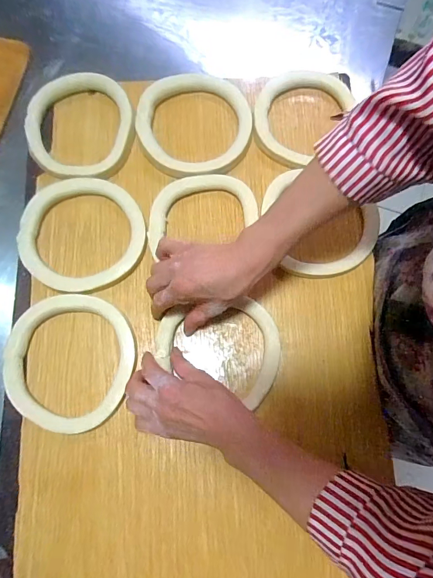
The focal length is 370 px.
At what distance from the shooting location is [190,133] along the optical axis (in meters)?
0.544

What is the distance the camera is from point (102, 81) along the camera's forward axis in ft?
1.810

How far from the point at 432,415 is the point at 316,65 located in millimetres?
570

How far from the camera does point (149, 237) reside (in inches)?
19.20

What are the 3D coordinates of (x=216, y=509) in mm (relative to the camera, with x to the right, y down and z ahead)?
(0, 245, 398)

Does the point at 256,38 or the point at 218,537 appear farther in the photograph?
the point at 256,38

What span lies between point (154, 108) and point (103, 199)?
0.499 feet

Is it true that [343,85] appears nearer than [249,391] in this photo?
No

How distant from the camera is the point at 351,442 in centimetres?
40.6

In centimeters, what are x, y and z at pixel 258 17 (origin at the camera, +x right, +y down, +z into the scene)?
(7.1, -44.8, 63.2)

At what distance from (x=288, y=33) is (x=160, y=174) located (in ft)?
1.126

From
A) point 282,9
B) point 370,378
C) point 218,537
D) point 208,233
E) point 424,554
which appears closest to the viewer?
point 424,554

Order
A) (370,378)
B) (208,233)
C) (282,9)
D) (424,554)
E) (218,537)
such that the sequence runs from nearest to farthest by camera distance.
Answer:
(424,554)
(218,537)
(370,378)
(208,233)
(282,9)

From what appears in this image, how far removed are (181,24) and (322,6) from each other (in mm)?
234

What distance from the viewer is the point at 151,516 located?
15.81 inches

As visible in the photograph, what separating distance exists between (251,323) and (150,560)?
0.284 m

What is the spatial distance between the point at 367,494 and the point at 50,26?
771 millimetres

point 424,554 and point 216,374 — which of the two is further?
point 216,374

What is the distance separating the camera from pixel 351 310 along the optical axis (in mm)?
461

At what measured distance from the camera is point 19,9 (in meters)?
0.626

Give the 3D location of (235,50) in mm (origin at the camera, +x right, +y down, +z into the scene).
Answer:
(33, -409, 654)

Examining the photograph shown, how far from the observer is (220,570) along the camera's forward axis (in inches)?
15.08

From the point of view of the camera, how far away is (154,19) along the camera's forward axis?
639 mm
